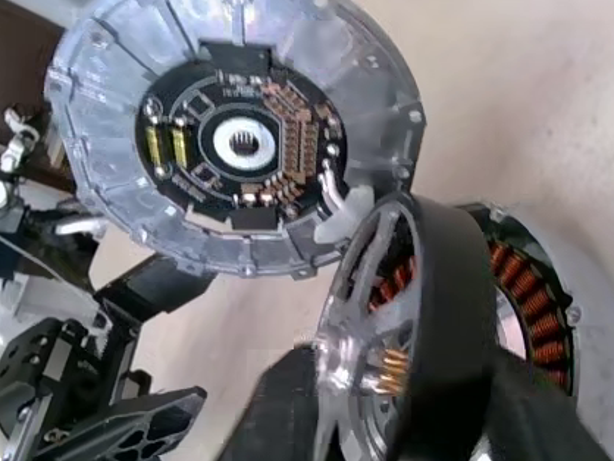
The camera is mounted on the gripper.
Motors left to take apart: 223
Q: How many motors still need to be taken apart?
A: 223 motors
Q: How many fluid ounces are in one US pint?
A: There are 16 US fluid ounces in one US pint.
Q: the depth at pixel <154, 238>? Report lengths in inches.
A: 6.2 inches
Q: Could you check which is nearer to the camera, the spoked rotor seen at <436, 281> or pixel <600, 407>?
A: The spoked rotor seen at <436, 281>
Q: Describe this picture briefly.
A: A motor is in pieces on a pale surface, with a round metal cover holding a circuit board, a dark-rimmed wheel-like part in front, and a ring of copper coils behind it.
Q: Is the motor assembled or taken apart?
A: Taken apart
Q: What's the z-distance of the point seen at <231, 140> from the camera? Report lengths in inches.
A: 5.7 inches
